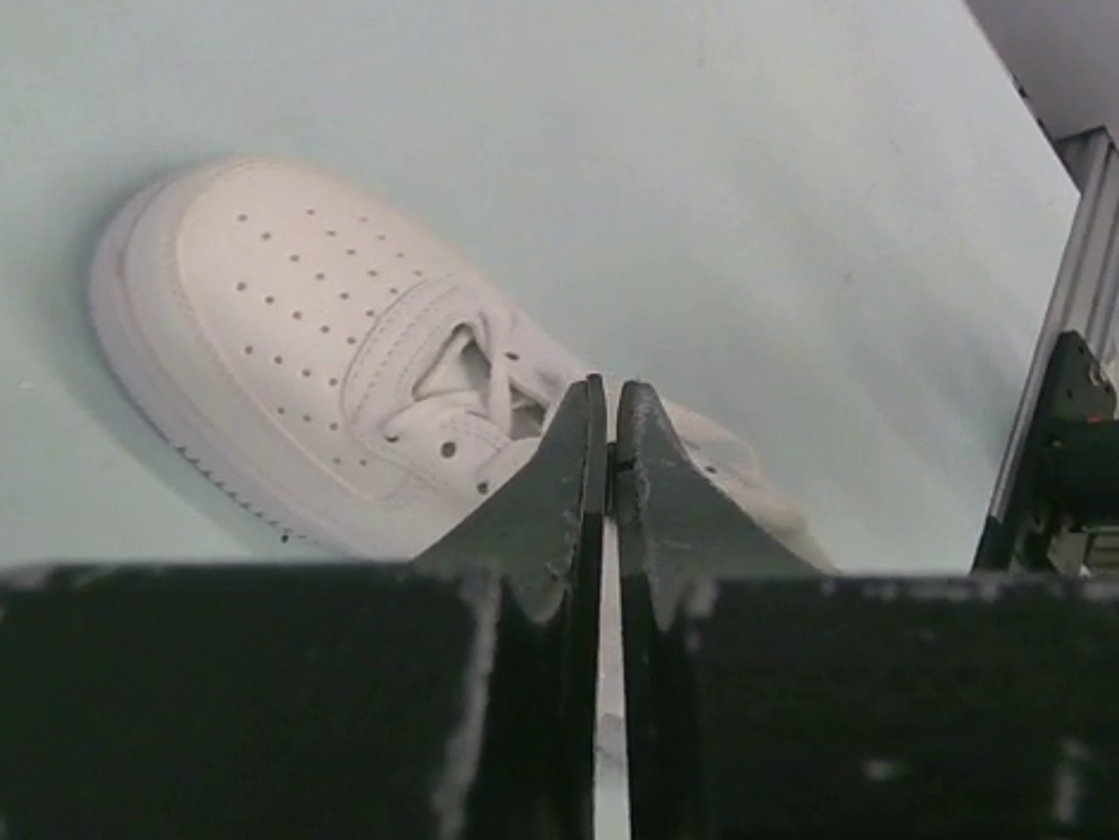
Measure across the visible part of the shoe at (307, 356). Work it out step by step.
Real span ~ 9.0 cm
Endpoints: (213, 479), (411, 222)
Span in pixels = sqrt((411 - 213)**2 + (479 - 222)**2) = 324 px
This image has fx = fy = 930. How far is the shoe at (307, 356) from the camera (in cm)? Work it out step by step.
Distance from the camera = focal length * real span / span in pixels = 930 * 9.0 / 324 = 25.8 cm
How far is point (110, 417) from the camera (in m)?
0.256
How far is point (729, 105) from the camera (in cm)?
45.5
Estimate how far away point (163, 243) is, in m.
0.230
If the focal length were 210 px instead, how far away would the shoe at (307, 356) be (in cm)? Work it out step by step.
Distance from the camera = focal length * real span / span in pixels = 210 * 9.0 / 324 = 5.8 cm
